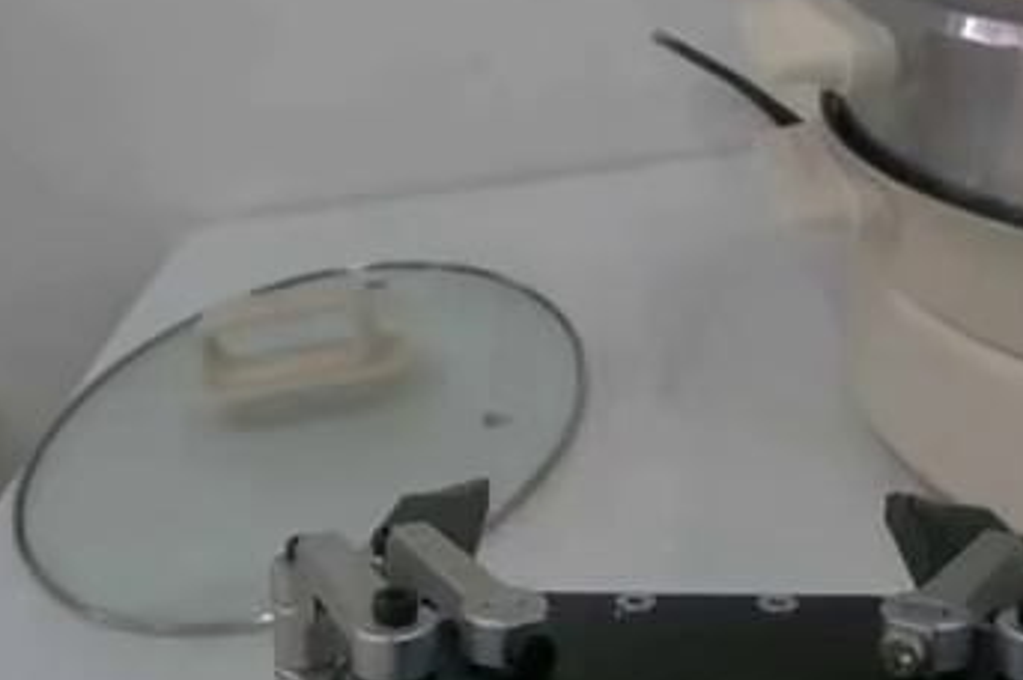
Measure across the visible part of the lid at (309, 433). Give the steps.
Actual span ~ 27.4 cm
Endpoints: (28, 560), (564, 319)
Span in pixels = sqrt((564 - 28)**2 + (560 - 319)**2) = 588 px
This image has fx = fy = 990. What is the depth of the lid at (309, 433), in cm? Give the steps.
Distance from the camera = focal length * actual span / span in pixels = 990 * 27.4 / 588 = 46.1 cm
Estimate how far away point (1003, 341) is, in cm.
34.0
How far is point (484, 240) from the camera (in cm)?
64.3
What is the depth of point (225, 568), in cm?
40.9
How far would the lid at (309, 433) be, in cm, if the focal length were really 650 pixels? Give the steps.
Distance from the camera = focal length * actual span / span in pixels = 650 * 27.4 / 588 = 30.3 cm
